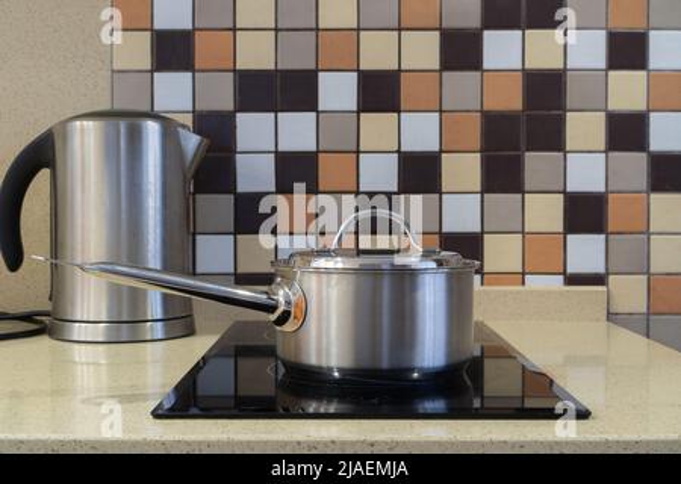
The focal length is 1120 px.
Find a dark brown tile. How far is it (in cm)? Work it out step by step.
Position in the image: (380, 91)
Endpoints: (363, 73), (395, 111)
Size in the image = sqrt((395 - 363)**2 + (111 - 73)**2) = 50 px
Real size ~ 5.3 cm
Distance = focal length * real size / size in the image = 1120 * 5.3 / 50 = 118.7 cm
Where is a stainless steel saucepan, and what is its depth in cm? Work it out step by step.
Position in the image: (350, 307)
Endpoints: (56, 262), (471, 319)
Size in the image = sqrt((471 - 56)**2 + (319 - 262)**2) = 419 px
Real size ~ 31.3 cm
Distance = focal length * real size / size in the image = 1120 * 31.3 / 419 = 83.7 cm
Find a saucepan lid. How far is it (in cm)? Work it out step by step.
Position in the image: (377, 256)
Endpoints: (276, 262), (477, 262)
Size in the image = 477 - 276 = 201 px
Real size ~ 15.2 cm
Distance = focal length * real size / size in the image = 1120 * 15.2 / 201 = 84.7 cm
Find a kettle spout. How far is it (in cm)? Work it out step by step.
Position in the image: (192, 148)
Endpoints: (186, 129), (192, 176)
Size in the image = sqrt((192 - 186)**2 + (176 - 129)**2) = 47 px
Real size ~ 4.6 cm
Distance = focal length * real size / size in the image = 1120 * 4.6 / 47 = 109.6 cm
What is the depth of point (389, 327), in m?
0.825
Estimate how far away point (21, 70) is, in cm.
120.9
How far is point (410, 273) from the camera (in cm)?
83.3
